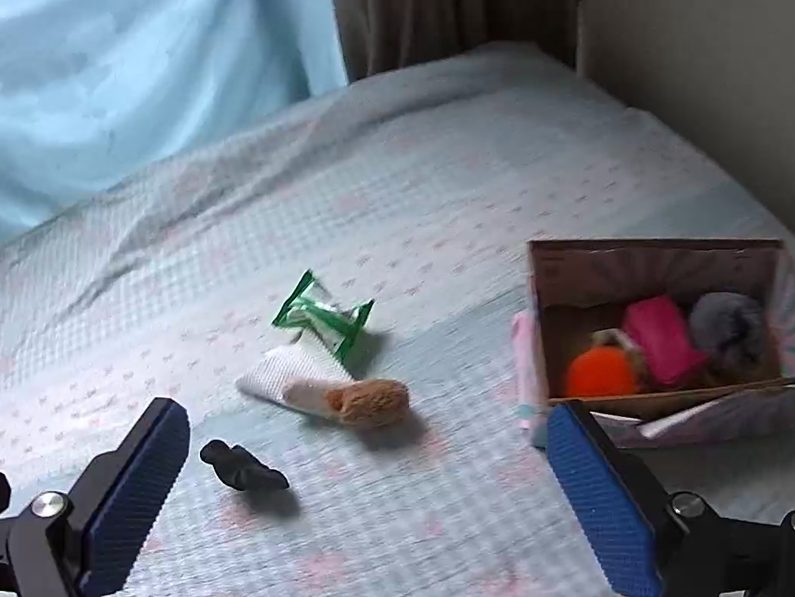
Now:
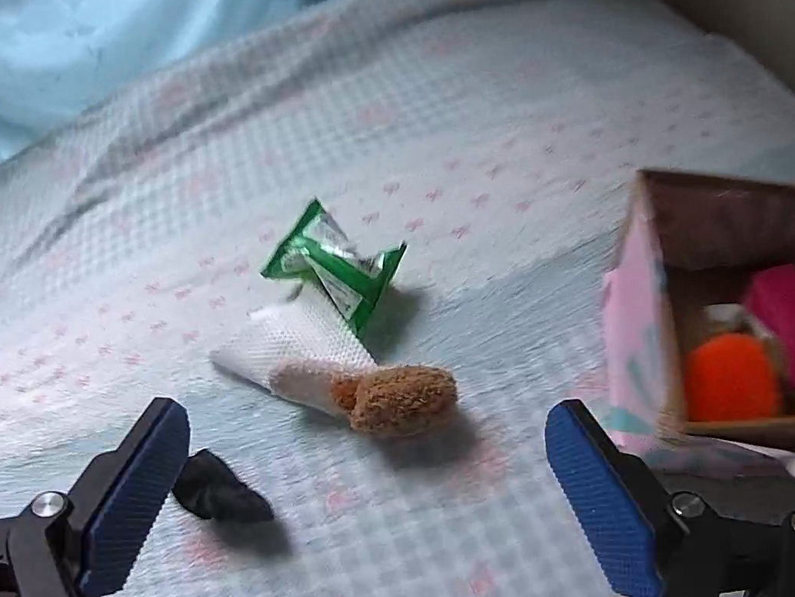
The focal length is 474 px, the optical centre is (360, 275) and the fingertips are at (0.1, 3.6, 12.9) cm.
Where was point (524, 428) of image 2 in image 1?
[458, 421]
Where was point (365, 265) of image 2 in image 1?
[345, 315]
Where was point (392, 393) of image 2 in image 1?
[366, 395]
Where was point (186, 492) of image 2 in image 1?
[227, 470]
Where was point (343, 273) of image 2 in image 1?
[331, 322]
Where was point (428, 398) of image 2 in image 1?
[389, 397]
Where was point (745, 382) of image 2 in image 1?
[608, 380]
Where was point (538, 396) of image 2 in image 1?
[467, 400]
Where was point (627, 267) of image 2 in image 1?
[528, 309]
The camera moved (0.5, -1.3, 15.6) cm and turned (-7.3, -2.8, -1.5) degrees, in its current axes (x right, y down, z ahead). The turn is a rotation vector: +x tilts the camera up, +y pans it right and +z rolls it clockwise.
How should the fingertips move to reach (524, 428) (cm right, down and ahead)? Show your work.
Same point in image 1: (458, 421)
Lens distortion: significant, but it mostly cancels in the depth
Corrected for the turn = (458, 421) rotated by (7.3, 2.8, 1.5) degrees = (476, 361)
Shift in y = 361 − 428 = -67 px
Pixels from centre = 361 − 275 = 86 px
Depth = (focal length × move down − pixels from centre × move ahead) / shift = (474 × (-1.3) − 86 × 15.6) / (-67) = (-616.2 − 1341.6) / (-67) = -1957.8 / (-67) = 29.2 cm
Right of the camera ≈ 11.0 cm
Down from the camera ≈ 10.2 cm
Offset = (right, down, depth) − fingertips = (11.0, 10.2, 29.2) − (0.1, 3.6, 12.9) = (10.9, 6.6, 16.3) cm
If I closed now, would that point be between the fingertips? no
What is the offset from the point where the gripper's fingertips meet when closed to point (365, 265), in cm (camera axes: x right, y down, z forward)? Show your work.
Same point in image 1: (345, 315)
Lens distortion: too large to triangulate
Estimated depth ≈ 32.9 cm
Right of the camera = (x − centre x) × depth / focal length = (365 − 360) × 32.9 / 474 = 0.3 cm
Down from the camera = (y − centre y) × depth / focal length = (265 − 275) × 32.9 / 474 = -0.7 cm
Offset = (right, down, depth) − fingertips = (0.3, -0.7, 32.9) − (0.1, 3.6, 12.9) = (0.2, -4.3, 20.0) cm
If I closed now, would that point be between the fingertips? no
